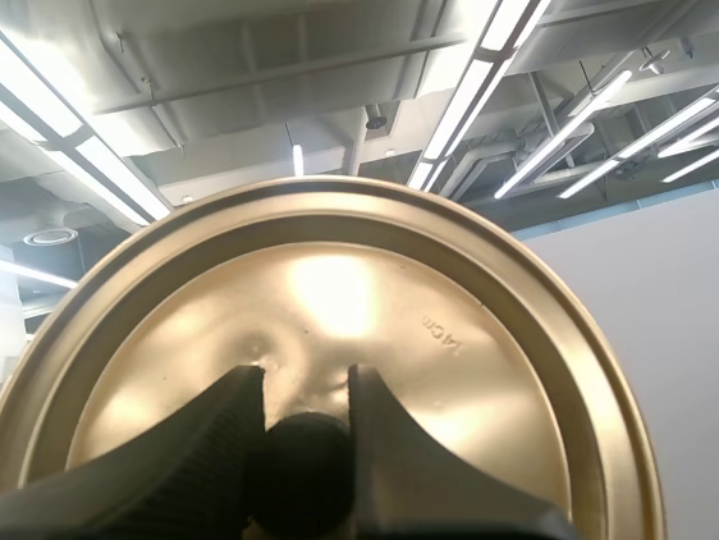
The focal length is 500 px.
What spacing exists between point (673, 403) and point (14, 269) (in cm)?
437.9

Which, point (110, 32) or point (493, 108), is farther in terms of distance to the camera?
point (493, 108)

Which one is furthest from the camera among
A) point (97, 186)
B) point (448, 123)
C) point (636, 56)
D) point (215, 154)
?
point (215, 154)

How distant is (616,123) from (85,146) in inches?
197.21

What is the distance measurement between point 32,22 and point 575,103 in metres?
4.16

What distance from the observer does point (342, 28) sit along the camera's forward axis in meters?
2.07

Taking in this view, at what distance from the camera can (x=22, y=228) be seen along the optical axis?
3.55 m

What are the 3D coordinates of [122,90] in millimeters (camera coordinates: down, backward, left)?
(-758, -2069, 1000)

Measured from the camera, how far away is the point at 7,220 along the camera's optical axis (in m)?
3.39

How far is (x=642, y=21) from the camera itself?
2.63 m

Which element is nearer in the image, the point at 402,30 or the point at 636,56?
the point at 402,30

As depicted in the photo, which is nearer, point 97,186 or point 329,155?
point 97,186

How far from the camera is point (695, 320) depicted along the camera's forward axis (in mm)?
602

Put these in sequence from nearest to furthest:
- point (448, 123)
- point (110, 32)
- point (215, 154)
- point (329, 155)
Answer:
point (110, 32) → point (448, 123) → point (215, 154) → point (329, 155)

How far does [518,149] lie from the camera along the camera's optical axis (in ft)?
16.74

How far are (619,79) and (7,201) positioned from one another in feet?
13.31

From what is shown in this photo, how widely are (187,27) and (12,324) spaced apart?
3718mm

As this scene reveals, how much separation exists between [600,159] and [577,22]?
3.19 metres

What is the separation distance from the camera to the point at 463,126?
9.675 ft

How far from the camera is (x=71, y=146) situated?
2077 mm

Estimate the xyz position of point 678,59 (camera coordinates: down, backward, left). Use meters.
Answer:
(-1.386, -3.214, -2.099)

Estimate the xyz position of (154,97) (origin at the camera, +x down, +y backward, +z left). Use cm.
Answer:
(-76.6, -218.7, 91.2)

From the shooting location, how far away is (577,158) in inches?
212.02
